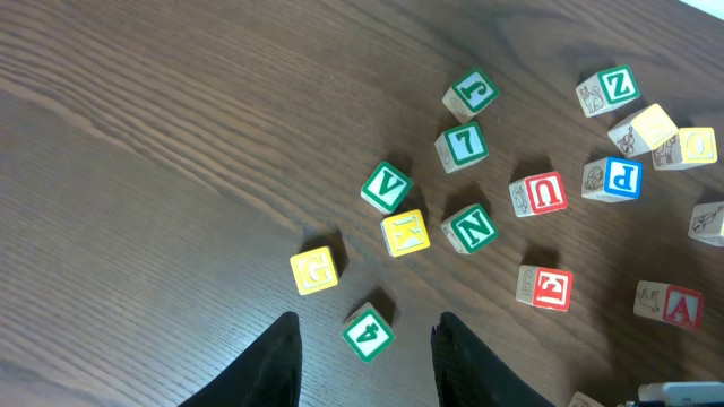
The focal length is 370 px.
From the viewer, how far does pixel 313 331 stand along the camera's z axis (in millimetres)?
301

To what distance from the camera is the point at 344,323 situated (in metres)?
0.30

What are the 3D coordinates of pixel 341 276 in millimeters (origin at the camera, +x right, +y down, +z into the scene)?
(-20, 60, 307)

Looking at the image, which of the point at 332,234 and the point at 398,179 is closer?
the point at 398,179

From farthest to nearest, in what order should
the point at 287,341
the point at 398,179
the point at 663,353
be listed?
the point at 663,353 > the point at 398,179 > the point at 287,341

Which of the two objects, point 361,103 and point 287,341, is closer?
point 287,341

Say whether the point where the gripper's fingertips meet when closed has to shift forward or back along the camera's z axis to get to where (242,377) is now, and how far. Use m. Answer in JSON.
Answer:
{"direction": "back", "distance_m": 0.033}

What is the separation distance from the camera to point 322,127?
0.32 m

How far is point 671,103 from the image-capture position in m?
0.33

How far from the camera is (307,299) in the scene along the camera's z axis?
11.96 inches

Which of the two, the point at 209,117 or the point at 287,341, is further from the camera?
the point at 209,117

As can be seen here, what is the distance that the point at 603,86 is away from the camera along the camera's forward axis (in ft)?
0.99

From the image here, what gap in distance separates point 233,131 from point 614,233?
1.127 feet

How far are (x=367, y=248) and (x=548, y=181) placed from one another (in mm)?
155

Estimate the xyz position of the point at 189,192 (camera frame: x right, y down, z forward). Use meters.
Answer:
(-0.148, -0.009, 0.310)

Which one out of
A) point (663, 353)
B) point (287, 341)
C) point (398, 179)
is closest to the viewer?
point (287, 341)

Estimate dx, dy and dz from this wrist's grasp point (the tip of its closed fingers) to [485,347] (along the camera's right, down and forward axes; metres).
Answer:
(0.026, -0.004, -0.021)

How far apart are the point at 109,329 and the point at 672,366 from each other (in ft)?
1.54

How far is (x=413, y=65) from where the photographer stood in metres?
0.33

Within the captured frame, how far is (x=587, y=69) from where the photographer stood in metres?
0.34

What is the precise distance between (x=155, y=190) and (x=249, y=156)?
0.08 meters

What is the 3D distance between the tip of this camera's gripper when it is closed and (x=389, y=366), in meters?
0.23

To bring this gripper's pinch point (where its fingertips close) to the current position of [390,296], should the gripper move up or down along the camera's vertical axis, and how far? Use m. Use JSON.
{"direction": "down", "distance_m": 0.044}

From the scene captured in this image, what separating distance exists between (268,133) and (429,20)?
0.18m

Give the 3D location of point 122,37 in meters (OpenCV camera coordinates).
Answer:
(-0.215, -0.148, 0.323)

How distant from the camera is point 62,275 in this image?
29.9 cm

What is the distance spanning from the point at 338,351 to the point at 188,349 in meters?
0.12
